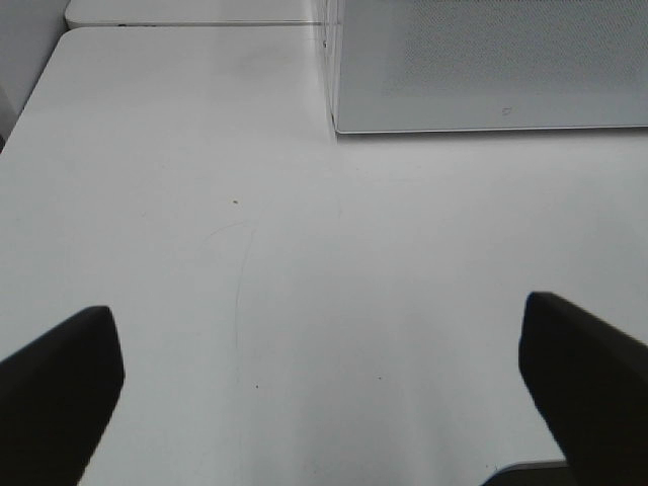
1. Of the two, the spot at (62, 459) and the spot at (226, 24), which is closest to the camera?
the spot at (62, 459)
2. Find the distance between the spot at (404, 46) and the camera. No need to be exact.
roughly 0.46 m
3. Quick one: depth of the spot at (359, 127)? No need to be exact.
roughly 0.53 m
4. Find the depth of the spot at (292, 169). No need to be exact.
roughly 0.52 m
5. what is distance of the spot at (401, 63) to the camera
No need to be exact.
roughly 0.48 m
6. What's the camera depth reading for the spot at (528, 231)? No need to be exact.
roughly 0.47 m
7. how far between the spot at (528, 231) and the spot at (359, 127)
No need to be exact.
roughly 0.20 m
